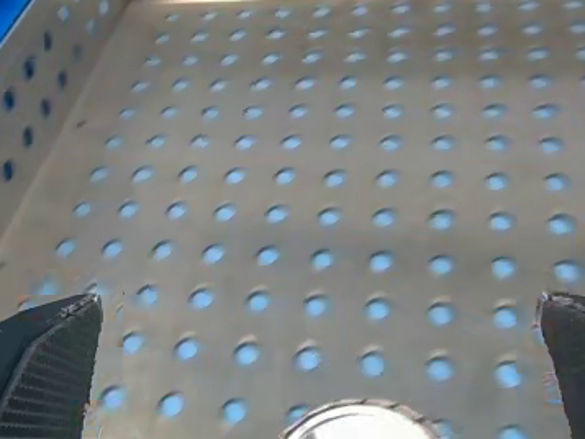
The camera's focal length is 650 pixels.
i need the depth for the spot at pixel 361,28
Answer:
From where the picture was taken, the spot at pixel 361,28 is about 28.1 cm away.
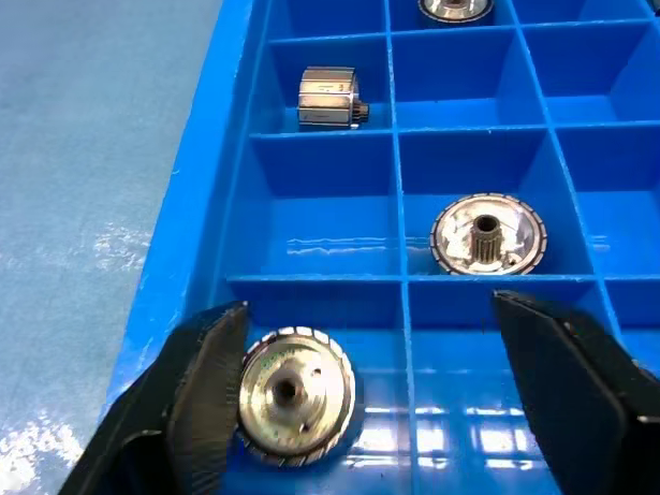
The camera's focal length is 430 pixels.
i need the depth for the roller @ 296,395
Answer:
From where the picture was taken, the roller @ 296,395 is about 11.5 cm away.
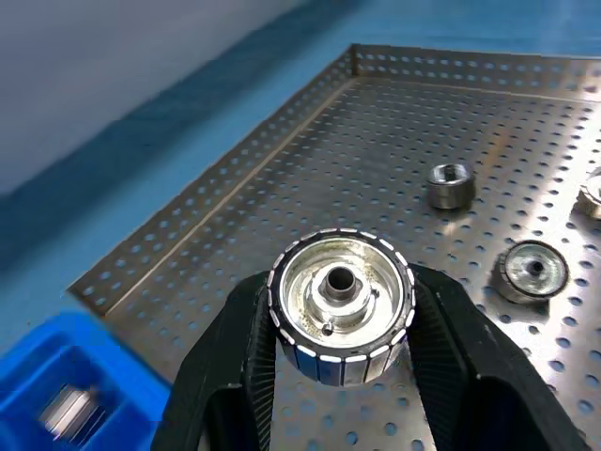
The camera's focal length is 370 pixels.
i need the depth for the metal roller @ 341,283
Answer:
From where the picture was taken, the metal roller @ 341,283 is about 9.5 cm away.
